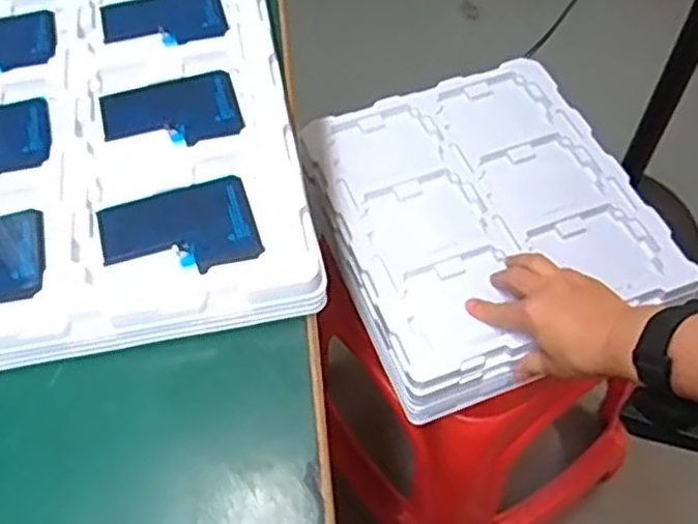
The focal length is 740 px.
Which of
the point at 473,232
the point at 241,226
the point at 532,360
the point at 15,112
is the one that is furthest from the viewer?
the point at 473,232

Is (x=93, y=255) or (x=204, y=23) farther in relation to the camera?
(x=204, y=23)

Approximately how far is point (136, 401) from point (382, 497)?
0.638 meters

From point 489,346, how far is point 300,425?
275mm

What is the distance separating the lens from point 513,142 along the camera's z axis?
75.3 centimetres

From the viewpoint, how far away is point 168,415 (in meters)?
0.399

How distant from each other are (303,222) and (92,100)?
0.181 meters

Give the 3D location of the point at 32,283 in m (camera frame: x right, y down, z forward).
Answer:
(-0.175, 0.012, 0.408)

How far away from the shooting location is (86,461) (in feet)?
1.269

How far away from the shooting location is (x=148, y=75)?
0.508 meters

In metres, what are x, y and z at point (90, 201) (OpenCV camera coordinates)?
(-0.155, -0.036, 0.441)

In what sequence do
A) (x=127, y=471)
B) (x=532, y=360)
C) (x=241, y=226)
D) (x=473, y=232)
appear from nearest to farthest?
(x=127, y=471) < (x=241, y=226) < (x=532, y=360) < (x=473, y=232)

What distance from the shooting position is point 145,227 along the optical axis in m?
0.435

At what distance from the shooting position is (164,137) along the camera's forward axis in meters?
0.471

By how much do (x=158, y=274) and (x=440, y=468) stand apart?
1.613 ft

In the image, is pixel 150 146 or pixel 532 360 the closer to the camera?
pixel 150 146

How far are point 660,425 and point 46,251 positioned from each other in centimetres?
41.8

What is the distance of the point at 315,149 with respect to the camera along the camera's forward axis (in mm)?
750

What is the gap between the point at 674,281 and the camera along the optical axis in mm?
646

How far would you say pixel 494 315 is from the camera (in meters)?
0.626

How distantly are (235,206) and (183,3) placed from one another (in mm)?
203

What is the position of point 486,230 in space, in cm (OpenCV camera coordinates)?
(12.9, -3.0, 69.1)
